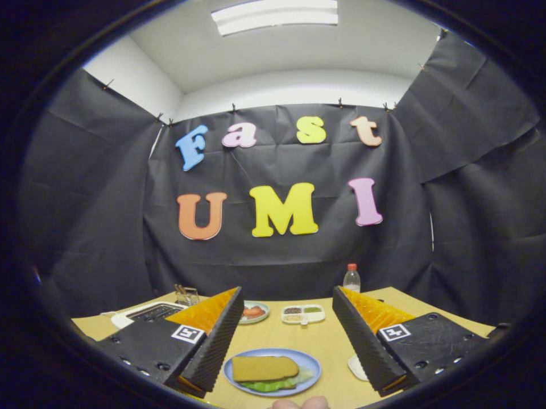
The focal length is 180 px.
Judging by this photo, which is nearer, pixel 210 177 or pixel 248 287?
pixel 248 287

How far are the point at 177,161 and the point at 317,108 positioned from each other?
3.474 feet

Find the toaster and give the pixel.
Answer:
(152, 313)

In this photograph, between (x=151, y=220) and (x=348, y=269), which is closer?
(x=348, y=269)

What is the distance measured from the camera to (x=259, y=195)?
102.4 centimetres

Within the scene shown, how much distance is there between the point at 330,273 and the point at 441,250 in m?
0.71

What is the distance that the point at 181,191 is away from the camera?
1053 mm

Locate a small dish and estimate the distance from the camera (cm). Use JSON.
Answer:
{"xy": [255, 311], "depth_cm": 59.7}

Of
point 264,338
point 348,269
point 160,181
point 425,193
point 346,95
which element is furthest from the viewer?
point 346,95

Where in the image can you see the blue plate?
(311,359)

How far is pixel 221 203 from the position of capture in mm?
1030

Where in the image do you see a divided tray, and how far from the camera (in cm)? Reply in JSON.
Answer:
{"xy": [303, 314], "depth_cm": 54.9}

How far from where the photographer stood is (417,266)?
2.545 feet

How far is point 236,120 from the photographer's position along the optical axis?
114.3 centimetres

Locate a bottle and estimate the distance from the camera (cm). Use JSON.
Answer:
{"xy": [351, 279], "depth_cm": 53.2}

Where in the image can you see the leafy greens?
[280, 385]

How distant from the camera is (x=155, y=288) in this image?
0.87 metres

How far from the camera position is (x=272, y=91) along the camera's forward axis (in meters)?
1.26

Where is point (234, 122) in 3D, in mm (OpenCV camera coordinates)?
(-287, -654, 1141)

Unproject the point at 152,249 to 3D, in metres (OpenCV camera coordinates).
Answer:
(-0.779, 0.314, 0.940)

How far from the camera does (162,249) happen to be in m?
0.93

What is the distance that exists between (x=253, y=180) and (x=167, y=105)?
4.318 feet

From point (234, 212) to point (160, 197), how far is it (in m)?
0.51
